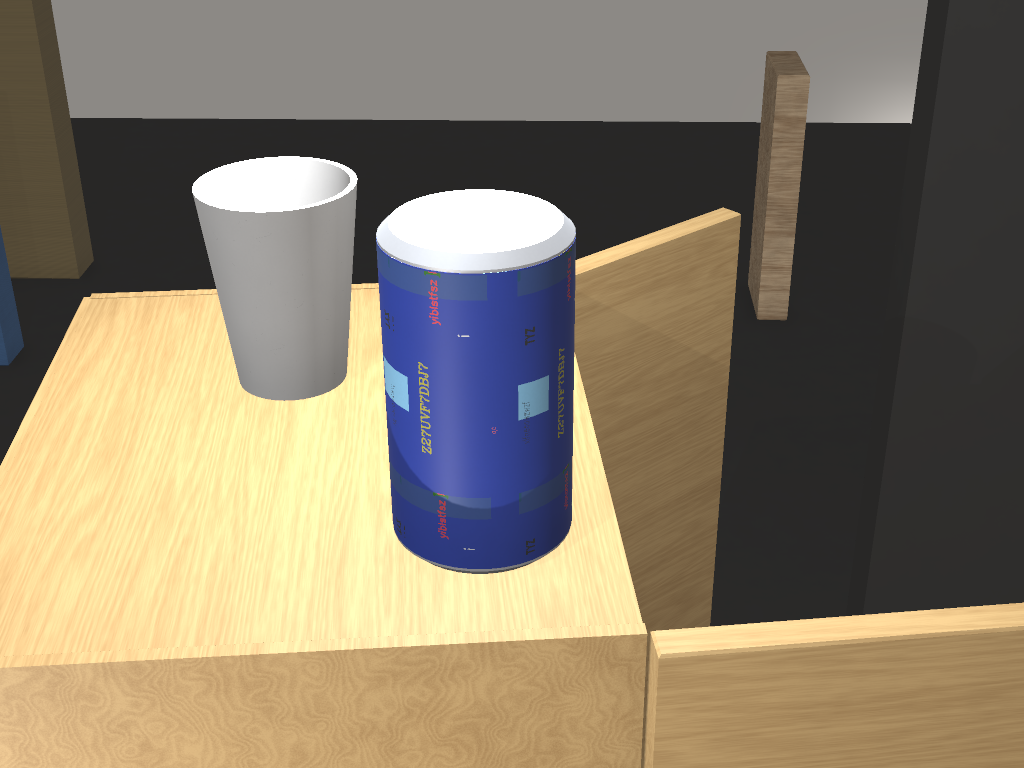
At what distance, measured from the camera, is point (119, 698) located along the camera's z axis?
0.45 metres

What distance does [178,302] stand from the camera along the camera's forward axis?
2.250 ft

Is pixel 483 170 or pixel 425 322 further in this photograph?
pixel 483 170

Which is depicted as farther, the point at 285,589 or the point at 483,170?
the point at 483,170

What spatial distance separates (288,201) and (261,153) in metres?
4.37

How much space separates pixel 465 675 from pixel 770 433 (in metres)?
2.69

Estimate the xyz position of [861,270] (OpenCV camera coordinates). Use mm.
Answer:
(996, -323, 3880)

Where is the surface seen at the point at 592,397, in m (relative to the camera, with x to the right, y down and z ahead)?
(0.045, 0.008, 0.760)

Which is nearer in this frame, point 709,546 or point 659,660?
point 659,660

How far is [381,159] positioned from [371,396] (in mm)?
4268

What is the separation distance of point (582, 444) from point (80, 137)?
15.867 ft

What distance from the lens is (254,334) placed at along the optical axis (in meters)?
0.58

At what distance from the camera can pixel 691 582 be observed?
0.90m

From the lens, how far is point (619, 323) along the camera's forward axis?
0.75 metres

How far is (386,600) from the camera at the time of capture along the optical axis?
468mm

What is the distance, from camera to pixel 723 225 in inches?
30.81

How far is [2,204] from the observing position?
3.77m
